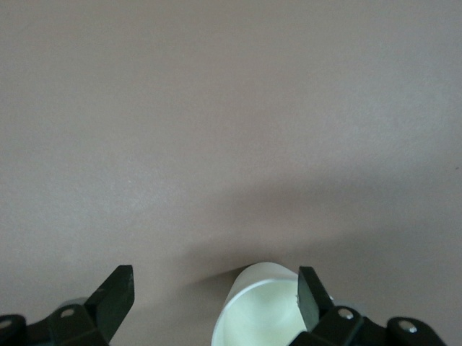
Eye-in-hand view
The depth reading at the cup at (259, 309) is 22.9 cm.
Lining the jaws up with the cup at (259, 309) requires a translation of 3.2 cm to the right and 5.3 cm down.
